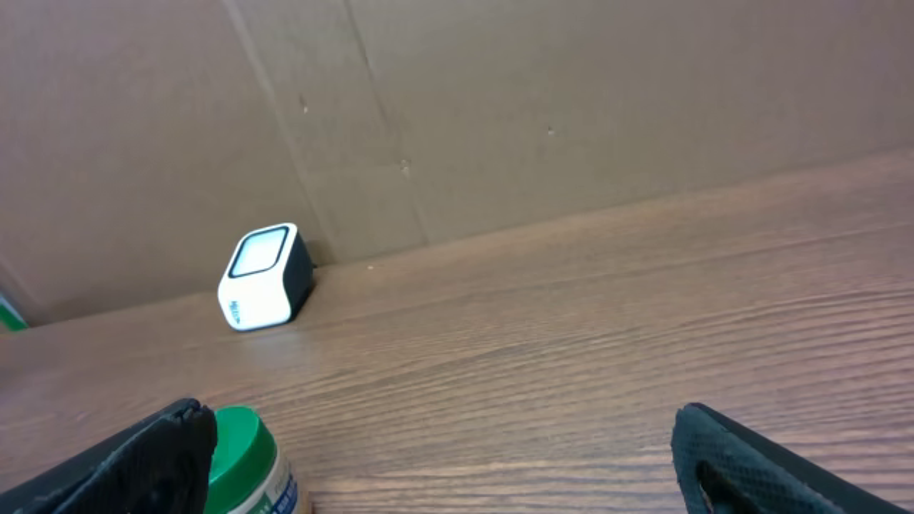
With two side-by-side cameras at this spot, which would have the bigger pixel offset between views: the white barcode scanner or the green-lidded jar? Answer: the green-lidded jar
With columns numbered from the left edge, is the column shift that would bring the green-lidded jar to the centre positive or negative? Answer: positive
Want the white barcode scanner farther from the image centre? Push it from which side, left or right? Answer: right
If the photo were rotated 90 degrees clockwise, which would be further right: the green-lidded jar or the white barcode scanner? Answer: the white barcode scanner
